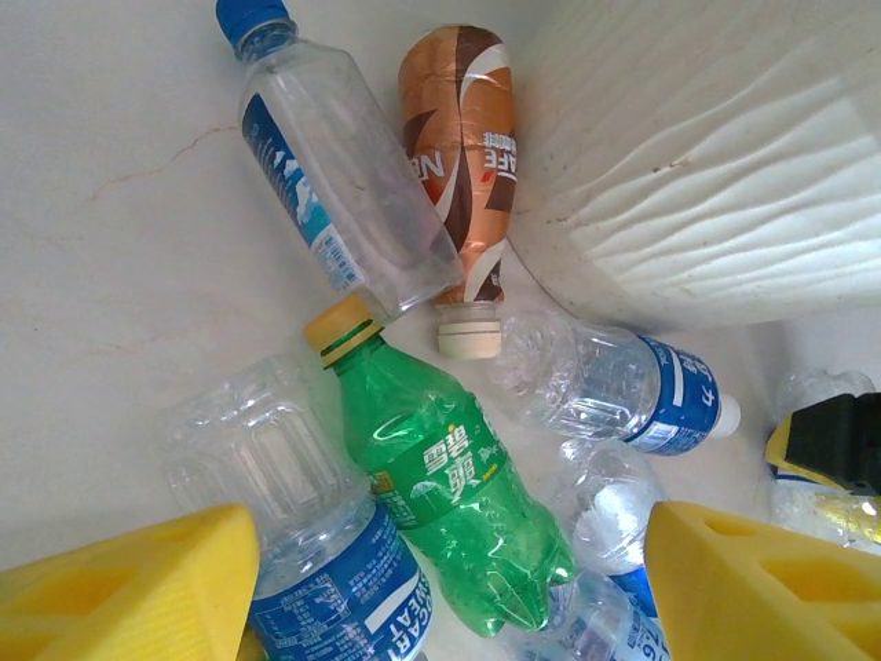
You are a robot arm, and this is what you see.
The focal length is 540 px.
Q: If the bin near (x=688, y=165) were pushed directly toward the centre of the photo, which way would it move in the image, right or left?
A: left
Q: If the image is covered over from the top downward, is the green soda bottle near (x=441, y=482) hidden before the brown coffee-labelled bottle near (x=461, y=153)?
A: no
